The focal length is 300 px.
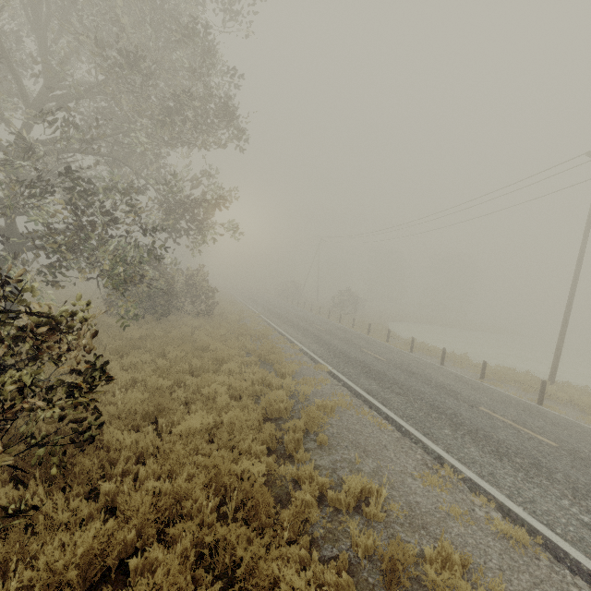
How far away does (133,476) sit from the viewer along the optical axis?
4.74m

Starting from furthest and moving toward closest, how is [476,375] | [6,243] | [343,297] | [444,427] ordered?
[343,297]
[476,375]
[6,243]
[444,427]

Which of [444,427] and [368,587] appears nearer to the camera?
[368,587]

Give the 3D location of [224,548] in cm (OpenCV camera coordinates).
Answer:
(-94, 336, 393)

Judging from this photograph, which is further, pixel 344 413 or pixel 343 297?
pixel 343 297

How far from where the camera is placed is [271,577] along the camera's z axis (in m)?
3.31

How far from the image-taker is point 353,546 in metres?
4.11

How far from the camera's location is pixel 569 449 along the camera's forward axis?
766cm

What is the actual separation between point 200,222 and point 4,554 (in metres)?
12.1

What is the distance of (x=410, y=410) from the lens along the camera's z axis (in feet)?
29.3

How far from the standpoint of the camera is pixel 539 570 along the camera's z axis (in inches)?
166

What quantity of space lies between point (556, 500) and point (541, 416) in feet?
18.8

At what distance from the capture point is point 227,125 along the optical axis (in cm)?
1270

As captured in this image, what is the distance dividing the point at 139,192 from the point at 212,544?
12195mm

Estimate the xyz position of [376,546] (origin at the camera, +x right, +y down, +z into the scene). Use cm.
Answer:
(112, 348, 411)

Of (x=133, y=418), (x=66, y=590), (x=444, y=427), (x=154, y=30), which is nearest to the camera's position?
(x=66, y=590)

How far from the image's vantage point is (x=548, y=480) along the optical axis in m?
6.12

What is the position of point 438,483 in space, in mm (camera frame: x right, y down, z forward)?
(2791, 3677, 5781)

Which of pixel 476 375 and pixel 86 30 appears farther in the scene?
pixel 476 375

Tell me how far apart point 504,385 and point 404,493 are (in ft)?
40.1

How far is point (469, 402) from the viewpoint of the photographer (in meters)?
10.2
